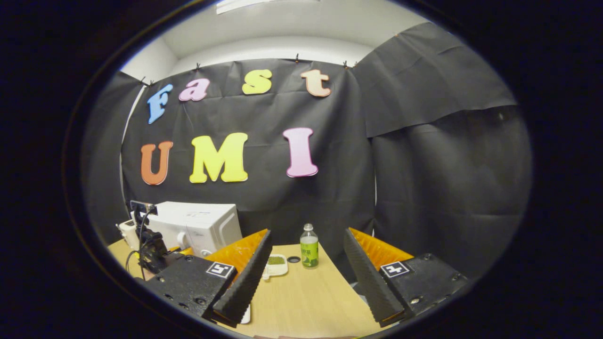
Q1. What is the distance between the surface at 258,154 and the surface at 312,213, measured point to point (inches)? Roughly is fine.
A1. 19 in

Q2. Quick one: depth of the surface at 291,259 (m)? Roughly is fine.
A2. 0.53 m

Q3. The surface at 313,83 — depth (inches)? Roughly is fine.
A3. 34 in

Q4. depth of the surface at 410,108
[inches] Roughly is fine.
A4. 21 in

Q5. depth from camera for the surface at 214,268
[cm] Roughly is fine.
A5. 6 cm

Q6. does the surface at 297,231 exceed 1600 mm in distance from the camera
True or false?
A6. false

